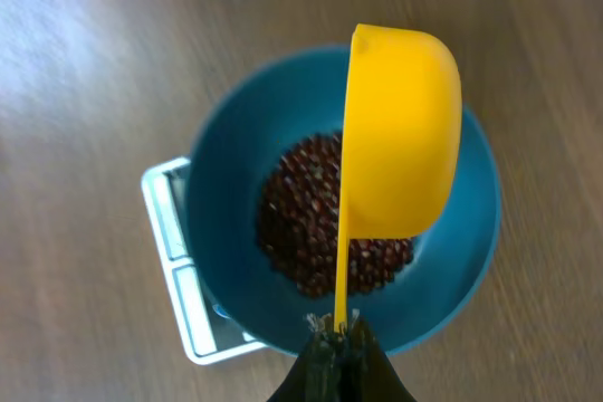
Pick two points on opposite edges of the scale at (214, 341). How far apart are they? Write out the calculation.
Physical span ≈ 15.5 cm
Opposite edges: (151, 169), (228, 358)
Apparent span = √((228 − 151)² + (358 − 169)²) = 204 px
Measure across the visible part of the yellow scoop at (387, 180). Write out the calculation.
Physical span ≈ 3.1 cm
Opposite edges: (341, 177), (451, 185)
Apparent span = √((451 − 341)² + (185 − 177)²) = 110 px
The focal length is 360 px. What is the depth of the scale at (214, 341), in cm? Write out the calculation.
Depth = focal length × physical span ÷ apparent span = 360 × 15.5 ÷ 204 = 27.4 cm
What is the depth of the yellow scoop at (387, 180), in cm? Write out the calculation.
Depth = focal length × physical span ÷ apparent span = 360 × 3.1 ÷ 110 = 10.1 cm
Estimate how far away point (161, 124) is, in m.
0.303
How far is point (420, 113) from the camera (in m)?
0.093
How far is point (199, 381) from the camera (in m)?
0.276
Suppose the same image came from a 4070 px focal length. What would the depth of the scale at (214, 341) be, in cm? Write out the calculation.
Depth = focal length × physical span ÷ apparent span = 4070 × 15.5 ÷ 204 = 309.2 cm
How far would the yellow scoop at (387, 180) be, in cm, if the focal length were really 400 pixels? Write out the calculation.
Depth = focal length × physical span ÷ apparent span = 400 × 3.1 ÷ 110 = 11.3 cm
